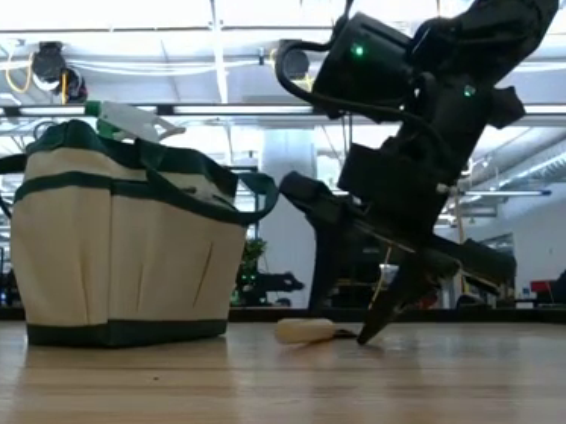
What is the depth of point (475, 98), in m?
0.353
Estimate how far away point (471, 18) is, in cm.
34.2
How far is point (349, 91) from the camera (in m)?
0.368
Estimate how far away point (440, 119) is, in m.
0.353
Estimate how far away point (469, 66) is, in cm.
37.1
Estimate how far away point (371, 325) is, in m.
0.352
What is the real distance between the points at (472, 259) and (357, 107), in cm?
14.2
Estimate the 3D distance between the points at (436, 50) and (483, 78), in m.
0.048
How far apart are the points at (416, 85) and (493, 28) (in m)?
0.065
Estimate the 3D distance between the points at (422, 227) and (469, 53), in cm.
13.2
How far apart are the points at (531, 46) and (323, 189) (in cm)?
17.7
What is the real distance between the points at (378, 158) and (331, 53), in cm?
10.4
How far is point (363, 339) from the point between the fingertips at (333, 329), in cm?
2.6
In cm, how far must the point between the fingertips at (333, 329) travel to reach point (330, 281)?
3.9
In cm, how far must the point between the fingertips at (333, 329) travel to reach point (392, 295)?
5.2
